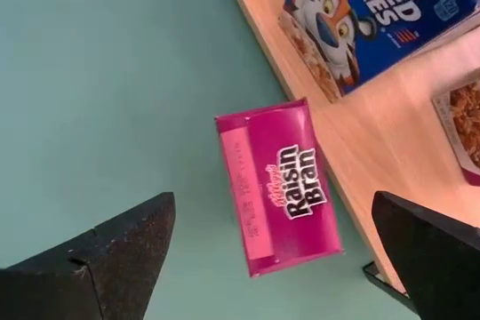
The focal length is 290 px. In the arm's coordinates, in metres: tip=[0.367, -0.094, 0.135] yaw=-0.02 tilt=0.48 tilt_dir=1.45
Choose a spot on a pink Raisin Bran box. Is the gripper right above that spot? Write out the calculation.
Pink Raisin Bran box: pixel (274, 161)
Going straight down, the gripper lands at: (273, 206)
Offset right in the image ≈ 0.001 m
Offset up in the image ≈ 0.021 m
Image right, in the arm's axes = (cos(yaw), sin(yaw)) = (cos(-0.02), sin(-0.02)) = (1.000, -0.020)
Image up, in the arm's axes = (-sin(yaw), cos(yaw)) = (0.020, 1.000)
Move = offset right · image right + offset up · image up = 0.001 · (1.000, -0.020) + 0.021 · (0.020, 1.000) = (0.001, 0.021) m
Target = tip + move = (0.367, -0.094) + (0.001, 0.021) = (0.368, -0.073) m
Distance to move = √(0.001² + 0.021²) = 0.021 m
Lined up (within 0.02 m)? 0.021 ≥ 0.02, so no
